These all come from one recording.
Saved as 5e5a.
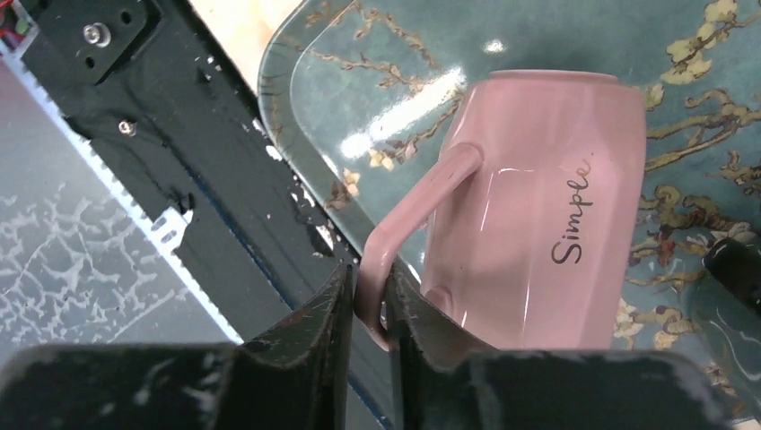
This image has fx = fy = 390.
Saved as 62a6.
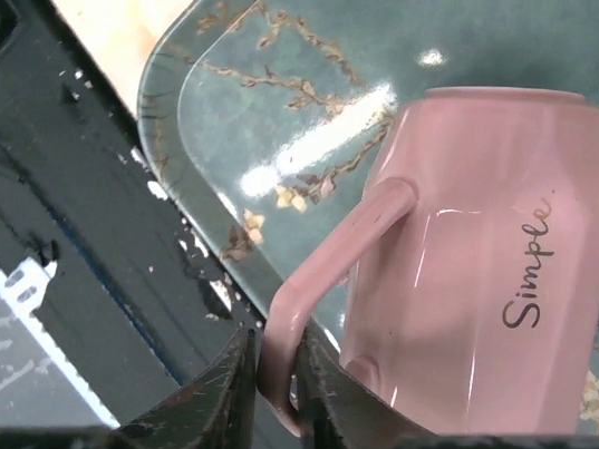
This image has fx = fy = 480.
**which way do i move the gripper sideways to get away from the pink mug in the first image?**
left

